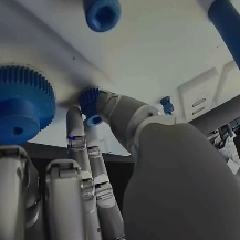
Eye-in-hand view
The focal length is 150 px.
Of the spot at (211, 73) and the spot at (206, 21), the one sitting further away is the spot at (211, 73).
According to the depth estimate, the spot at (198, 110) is 24.4 cm from the camera.
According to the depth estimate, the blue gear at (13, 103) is 8.3 cm from the camera.
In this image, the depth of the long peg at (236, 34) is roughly 6.3 cm.
